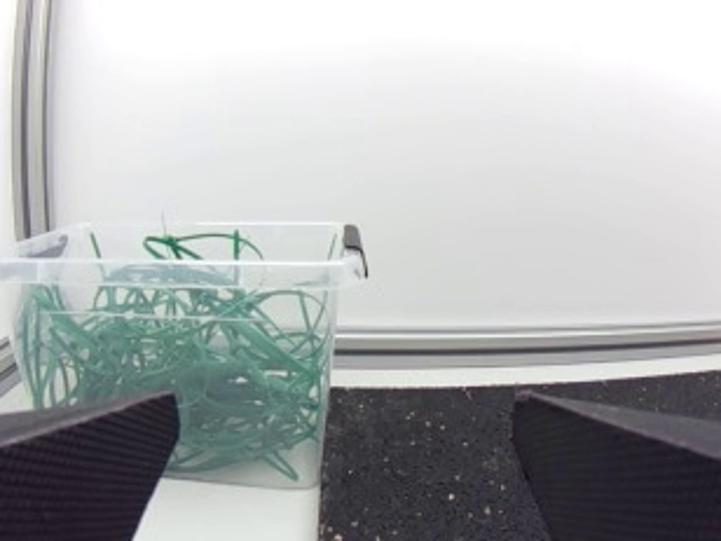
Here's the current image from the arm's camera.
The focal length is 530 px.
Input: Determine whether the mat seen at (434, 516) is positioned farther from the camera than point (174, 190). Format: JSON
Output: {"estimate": false}
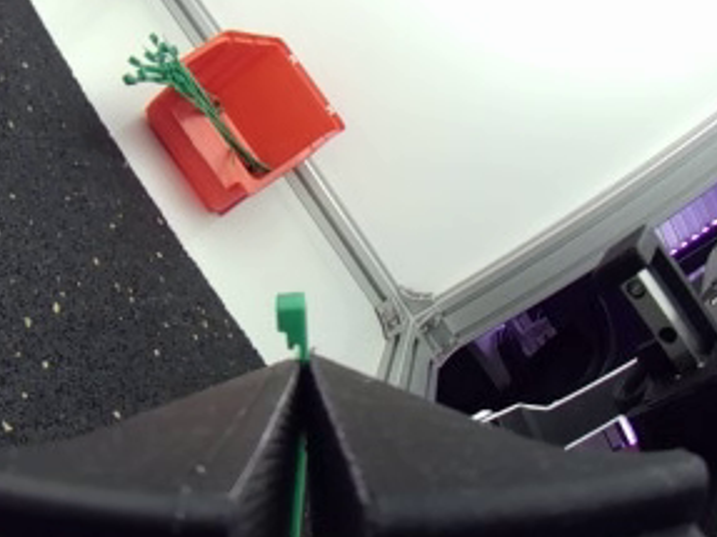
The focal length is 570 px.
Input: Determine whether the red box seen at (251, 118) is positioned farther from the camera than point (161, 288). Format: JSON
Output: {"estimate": true}
